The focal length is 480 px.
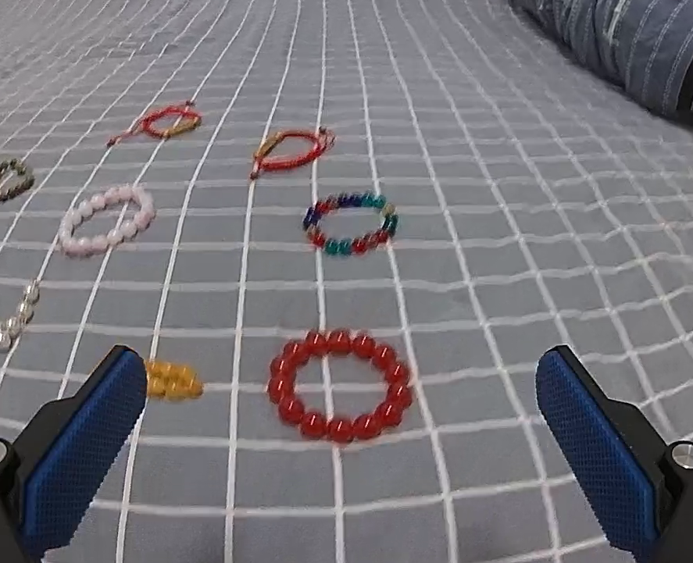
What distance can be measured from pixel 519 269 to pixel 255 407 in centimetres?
19.8

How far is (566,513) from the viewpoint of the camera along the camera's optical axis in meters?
0.194

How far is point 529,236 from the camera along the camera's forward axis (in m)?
0.345

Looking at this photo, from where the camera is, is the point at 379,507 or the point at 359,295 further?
the point at 359,295

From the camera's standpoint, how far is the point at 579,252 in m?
0.333

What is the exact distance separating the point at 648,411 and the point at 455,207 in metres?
0.212

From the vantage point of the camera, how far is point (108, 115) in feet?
1.548

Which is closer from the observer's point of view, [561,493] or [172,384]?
[561,493]

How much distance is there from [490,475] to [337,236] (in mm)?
193

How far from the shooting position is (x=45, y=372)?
9.40 inches

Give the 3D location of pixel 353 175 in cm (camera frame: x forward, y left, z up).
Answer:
(39.1, -0.6, 8.7)

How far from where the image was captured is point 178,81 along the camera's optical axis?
0.546 meters

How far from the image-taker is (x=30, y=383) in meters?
0.232

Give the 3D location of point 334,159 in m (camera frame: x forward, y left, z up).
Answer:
(0.408, 0.010, 0.105)

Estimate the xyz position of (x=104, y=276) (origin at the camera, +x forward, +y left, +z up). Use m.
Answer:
(0.296, 0.163, -0.001)

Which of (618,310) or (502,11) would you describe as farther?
(502,11)

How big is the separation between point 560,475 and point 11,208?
44.0 centimetres

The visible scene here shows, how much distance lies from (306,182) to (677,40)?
494 millimetres

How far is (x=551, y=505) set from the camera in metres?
0.198

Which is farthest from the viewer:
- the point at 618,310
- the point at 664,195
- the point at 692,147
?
the point at 692,147

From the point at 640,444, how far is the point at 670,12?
622 mm

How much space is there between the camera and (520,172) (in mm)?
404

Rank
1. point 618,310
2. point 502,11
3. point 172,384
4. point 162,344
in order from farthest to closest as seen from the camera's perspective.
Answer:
point 502,11 → point 618,310 → point 162,344 → point 172,384
